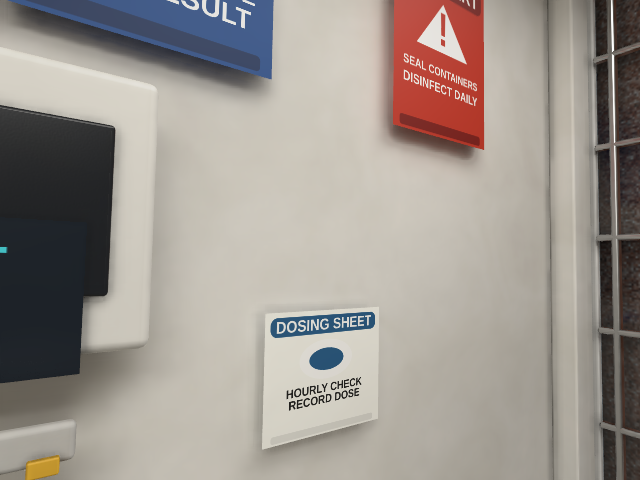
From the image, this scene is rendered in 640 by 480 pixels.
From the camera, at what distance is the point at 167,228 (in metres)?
0.740

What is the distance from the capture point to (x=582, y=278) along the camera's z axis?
4.779 ft

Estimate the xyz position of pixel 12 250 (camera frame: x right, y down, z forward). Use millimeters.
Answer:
(-378, 13, 502)

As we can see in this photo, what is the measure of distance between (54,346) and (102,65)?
1.519 feet

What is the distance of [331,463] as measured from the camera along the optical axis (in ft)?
3.038

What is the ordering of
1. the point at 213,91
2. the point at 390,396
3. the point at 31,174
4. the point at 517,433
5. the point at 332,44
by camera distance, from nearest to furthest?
the point at 31,174
the point at 213,91
the point at 332,44
the point at 390,396
the point at 517,433

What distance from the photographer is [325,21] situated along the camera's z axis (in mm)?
960

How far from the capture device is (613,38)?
1464 mm

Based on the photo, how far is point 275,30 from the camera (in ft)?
2.895

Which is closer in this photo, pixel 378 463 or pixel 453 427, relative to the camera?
pixel 378 463

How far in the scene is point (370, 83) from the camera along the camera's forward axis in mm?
1034

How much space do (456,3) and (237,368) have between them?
1.152m

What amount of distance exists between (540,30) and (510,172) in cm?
60.3

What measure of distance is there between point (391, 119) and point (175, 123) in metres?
0.563

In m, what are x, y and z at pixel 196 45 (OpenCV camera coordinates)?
(-0.224, -0.353, 0.742)

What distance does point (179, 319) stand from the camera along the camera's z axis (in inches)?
29.40

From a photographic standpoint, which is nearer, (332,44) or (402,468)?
(332,44)

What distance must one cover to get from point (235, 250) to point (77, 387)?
1.137ft

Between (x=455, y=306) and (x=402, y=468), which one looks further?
(x=455, y=306)

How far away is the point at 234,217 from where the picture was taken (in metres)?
0.814

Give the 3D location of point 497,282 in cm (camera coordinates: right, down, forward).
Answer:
(57.2, 13.7, 131.6)

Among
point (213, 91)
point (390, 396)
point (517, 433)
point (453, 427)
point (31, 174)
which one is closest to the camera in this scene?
point (31, 174)

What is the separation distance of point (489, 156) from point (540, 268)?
472 millimetres
